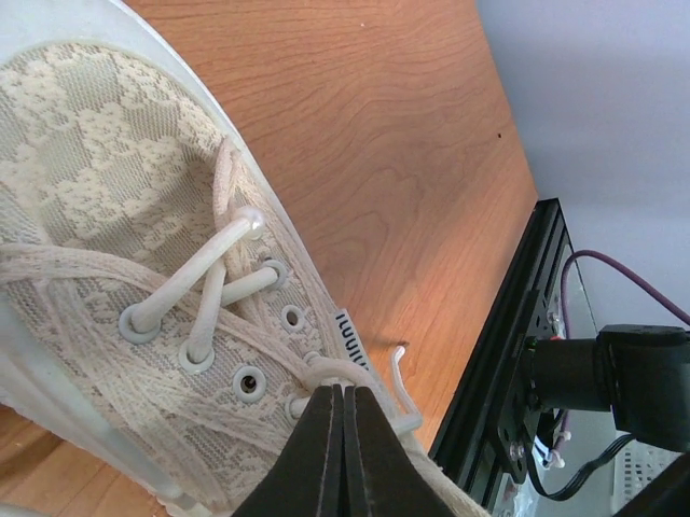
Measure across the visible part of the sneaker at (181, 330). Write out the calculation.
Actual size ≈ 8.5 cm
Edges: (50, 429), (300, 241)
Apparent size = sqrt((300 - 50)^2 + (429 - 241)^2) = 313 px
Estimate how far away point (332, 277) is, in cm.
22.4
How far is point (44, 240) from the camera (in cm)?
8.8
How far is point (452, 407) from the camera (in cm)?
30.1
